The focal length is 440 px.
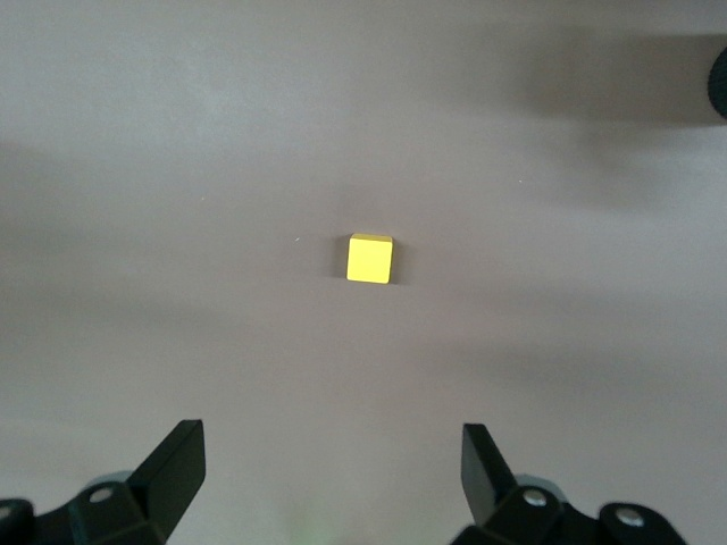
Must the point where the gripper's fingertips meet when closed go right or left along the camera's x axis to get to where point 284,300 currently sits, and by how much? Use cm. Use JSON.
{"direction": "left", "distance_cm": 9.7}

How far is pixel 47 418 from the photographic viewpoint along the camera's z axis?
0.645 m

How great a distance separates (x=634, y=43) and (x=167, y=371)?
0.714m

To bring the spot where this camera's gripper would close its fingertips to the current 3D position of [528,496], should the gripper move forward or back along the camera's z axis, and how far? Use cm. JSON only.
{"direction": "back", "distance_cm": 6.0}

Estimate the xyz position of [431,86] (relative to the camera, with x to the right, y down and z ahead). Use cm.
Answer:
(7.5, -21.9, 51.0)

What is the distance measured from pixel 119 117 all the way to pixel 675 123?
2.177 feet

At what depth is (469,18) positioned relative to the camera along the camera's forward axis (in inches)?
19.35

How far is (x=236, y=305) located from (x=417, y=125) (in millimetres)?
327

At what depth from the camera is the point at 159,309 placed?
0.595 metres

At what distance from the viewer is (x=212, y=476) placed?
0.651m

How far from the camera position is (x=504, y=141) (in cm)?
51.9

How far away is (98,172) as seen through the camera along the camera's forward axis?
1.827 feet

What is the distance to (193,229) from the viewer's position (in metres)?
0.567

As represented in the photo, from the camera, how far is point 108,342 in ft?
2.005

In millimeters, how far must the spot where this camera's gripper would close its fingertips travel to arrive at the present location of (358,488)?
540

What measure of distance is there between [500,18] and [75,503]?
0.560 metres

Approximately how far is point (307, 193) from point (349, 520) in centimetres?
48.4

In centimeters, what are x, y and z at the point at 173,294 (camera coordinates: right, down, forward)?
(-26.0, 2.7, 58.9)

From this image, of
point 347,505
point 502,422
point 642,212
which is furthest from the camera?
point 347,505

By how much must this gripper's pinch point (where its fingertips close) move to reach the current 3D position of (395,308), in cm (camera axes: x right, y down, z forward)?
(4.9, -1.5, 41.0)

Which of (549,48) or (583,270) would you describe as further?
(583,270)

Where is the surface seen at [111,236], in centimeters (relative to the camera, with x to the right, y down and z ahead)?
(-33.6, -5.0, 57.6)

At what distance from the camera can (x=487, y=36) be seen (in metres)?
0.495

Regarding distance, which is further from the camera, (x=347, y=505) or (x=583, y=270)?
(x=347, y=505)

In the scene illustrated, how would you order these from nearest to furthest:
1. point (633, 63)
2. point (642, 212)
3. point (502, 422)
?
point (633, 63) < point (642, 212) < point (502, 422)

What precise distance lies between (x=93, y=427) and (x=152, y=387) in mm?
120

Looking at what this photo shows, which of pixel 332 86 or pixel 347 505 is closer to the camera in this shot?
pixel 332 86
